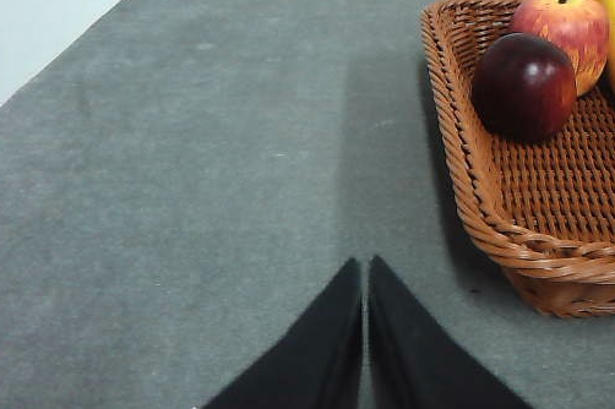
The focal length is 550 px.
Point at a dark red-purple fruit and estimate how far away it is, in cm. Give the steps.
Location: (523, 90)
Edge pixels: (475, 70), (573, 103)
Size in the image = √((573 − 475)² + (103 − 70)²) = 103 px
True size ≈ 6.1 cm
Distance = focal length × true size / size in the image = 550 × 6.1 / 103 = 32.6 cm
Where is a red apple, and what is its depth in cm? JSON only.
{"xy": [567, 17], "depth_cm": 36.1}
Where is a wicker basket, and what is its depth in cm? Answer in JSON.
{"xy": [597, 225], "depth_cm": 29.0}
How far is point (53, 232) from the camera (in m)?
0.310
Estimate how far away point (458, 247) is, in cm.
29.3
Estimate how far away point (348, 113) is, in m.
0.414
